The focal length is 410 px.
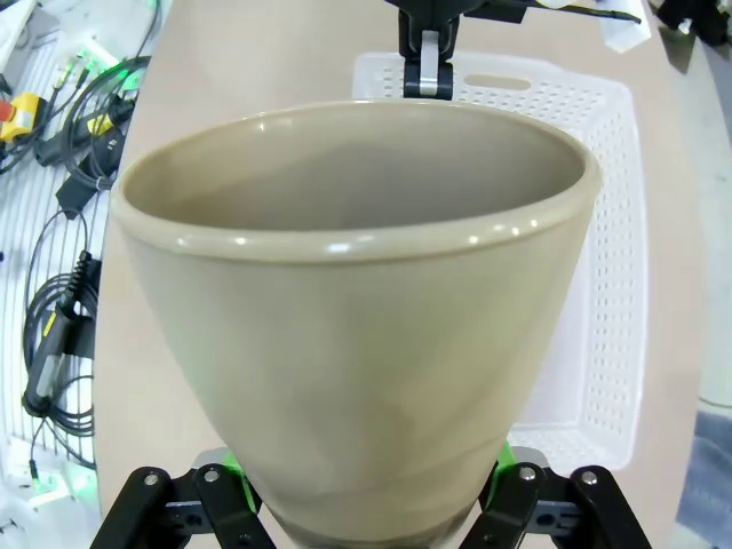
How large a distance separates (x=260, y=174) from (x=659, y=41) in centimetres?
50.4

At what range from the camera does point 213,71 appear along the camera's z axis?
36.4 cm

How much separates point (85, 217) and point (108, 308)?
26.3 cm

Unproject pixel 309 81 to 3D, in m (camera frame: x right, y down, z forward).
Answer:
(-0.054, -0.194, 0.354)

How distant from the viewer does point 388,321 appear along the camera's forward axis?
0.048 m

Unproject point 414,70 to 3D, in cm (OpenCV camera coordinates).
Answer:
(2.5, -11.6, 19.9)

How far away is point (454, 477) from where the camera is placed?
0.252ft

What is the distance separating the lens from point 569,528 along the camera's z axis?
0.084m

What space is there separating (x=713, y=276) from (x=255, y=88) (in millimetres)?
1524

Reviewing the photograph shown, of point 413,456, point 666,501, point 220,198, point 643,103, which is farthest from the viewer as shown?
point 643,103

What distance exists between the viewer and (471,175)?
100 millimetres

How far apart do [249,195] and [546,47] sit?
0.386 meters

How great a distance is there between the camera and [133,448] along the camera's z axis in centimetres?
33.5

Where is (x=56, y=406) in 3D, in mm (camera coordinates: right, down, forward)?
(-474, 180, 490)

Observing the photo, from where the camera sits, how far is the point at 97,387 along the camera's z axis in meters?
0.342

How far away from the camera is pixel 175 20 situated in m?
0.376

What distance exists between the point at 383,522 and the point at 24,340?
0.679m

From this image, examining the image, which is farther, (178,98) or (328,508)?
(178,98)

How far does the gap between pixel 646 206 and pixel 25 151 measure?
91.0 cm

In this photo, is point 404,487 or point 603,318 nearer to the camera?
point 404,487

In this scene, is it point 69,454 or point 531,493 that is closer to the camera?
point 531,493

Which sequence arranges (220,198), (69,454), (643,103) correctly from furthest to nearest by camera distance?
(69,454) > (643,103) > (220,198)

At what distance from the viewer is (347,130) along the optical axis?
0.106 metres
